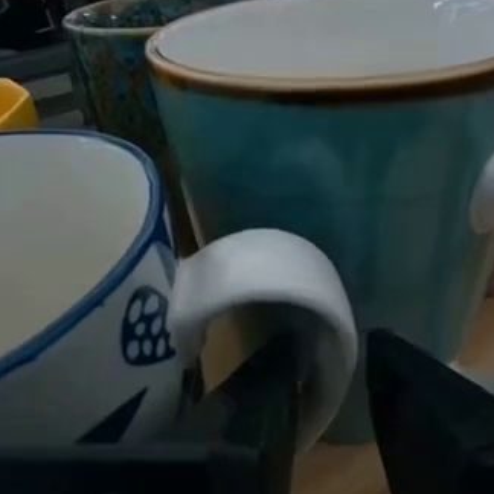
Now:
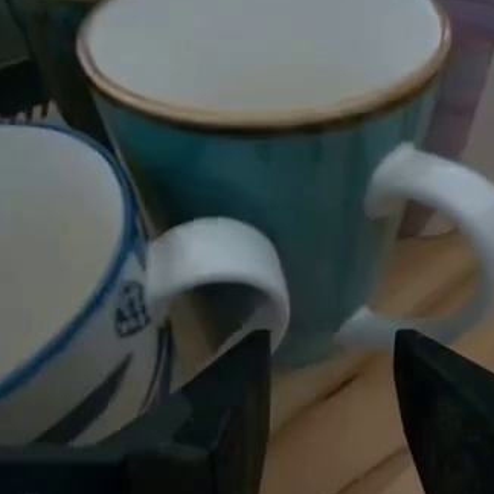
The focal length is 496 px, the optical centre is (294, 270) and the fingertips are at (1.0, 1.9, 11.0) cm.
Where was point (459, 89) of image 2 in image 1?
out of view
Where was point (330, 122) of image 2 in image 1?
[437, 87]
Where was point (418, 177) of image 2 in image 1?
out of view
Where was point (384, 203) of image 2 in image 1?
[491, 209]
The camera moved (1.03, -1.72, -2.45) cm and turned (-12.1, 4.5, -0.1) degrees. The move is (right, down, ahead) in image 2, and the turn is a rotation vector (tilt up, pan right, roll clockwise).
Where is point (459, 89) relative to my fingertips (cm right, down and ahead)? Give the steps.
Same point in image 1: out of view, so can't triangulate
Depth ≈ 16.2 cm
Right of the camera = (x - centre x) × depth / focal length = (459 - 294) × 16.2 / 496 = 5.4 cm
Down from the camera = (y - centre y) × depth / focal length = (89 - 270) × 16.2 / 496 = -5.9 cm
Offset = (right, down, depth) - fingertips = (5.4, -5.9, 16.2) - (1.0, 1.9, 11.0) = (4.4, -7.8, 5.2) cm
Between the fingers? no
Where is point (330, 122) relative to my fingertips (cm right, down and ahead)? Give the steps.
Same point in image 1: (437, 87)
Lens distortion: small
With the camera's turn undone = (437, 87) rotated by (12.1, -4.5, 0.1) degrees = (409, -38)
Disparity in y = -38 - 122 = -160 px
Pixels from centre = -38 - 270 = -308 px
Depth = (focal length × move down - pixels from centre × move ahead) / disparity = (496 × (-1.72) - (-308) × (-2.45)) / (-160) = (-853.12 - 754.6) / (-160) = -1607.72 / (-160) = 10.0 cm
Right of the camera = (x - centre x) × depth / focal length = (330 - 294) × 10.0 / 496 = 0.7 cm
Down from the camera = (y - centre y) × depth / focal length = (122 - 270) × 10.0 / 496 = -3.0 cm
Offset = (right, down, depth) - fingertips = (0.7, -3.0, 10.0) - (1.0, 1.9, 11.0) = (-0.3, -4.9, -1.0) cm
Between the fingers? no
